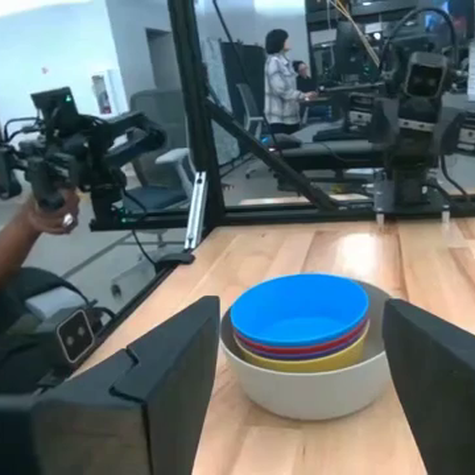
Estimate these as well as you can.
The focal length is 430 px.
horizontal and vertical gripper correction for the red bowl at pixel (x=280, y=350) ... 3 mm to the left, then 131 mm down
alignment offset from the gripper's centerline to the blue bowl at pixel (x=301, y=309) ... 19 mm to the right, then 146 mm down
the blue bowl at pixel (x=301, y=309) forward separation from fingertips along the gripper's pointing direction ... 255 mm
